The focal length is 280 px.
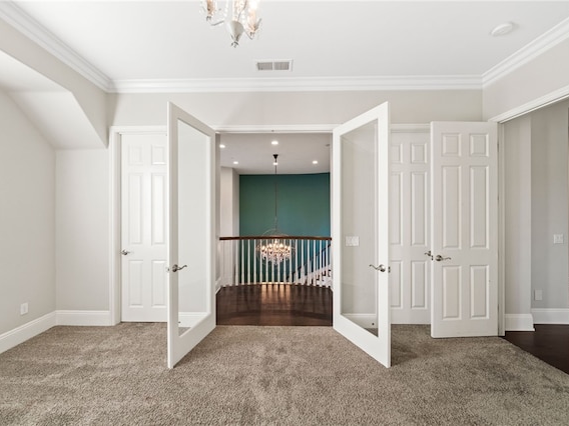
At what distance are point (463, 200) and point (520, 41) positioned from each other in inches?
60.9

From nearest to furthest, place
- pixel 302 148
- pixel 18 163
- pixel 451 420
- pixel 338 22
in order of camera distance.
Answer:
pixel 451 420
pixel 338 22
pixel 18 163
pixel 302 148

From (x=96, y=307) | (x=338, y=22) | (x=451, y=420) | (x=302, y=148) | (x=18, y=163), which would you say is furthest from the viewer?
(x=302, y=148)

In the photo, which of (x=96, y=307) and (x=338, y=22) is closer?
(x=338, y=22)

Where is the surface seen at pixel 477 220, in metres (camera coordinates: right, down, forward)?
(2.13, 0.08, 3.19)

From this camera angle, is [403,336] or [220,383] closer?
[220,383]

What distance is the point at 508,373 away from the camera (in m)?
2.46

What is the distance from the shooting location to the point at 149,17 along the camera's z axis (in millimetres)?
2189

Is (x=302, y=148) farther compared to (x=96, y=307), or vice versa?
(x=302, y=148)

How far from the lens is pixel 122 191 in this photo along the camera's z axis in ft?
11.1

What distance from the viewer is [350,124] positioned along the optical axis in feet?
10.00

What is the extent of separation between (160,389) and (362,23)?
3.36 meters

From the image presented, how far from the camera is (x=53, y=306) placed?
325 centimetres

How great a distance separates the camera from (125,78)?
3220mm

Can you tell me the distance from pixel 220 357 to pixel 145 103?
3.04 meters

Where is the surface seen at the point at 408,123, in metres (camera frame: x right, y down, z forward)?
(1.47, -1.07, 3.40)

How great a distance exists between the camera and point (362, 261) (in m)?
3.08

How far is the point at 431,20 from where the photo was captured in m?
2.33

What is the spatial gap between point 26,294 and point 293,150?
16.7ft

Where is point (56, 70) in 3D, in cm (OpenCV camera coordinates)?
(-221, -138, 259)

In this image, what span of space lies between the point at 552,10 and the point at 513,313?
3051mm

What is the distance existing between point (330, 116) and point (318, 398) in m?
2.90

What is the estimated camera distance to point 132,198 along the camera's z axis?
3.40 metres
